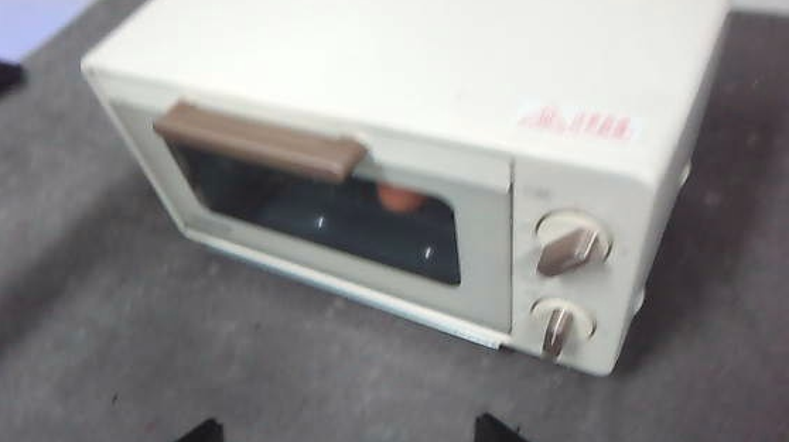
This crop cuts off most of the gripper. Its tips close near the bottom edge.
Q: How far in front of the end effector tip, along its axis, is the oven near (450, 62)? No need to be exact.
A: Approx. 25 cm
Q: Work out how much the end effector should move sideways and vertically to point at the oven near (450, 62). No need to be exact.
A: Right 5 cm, up 6 cm
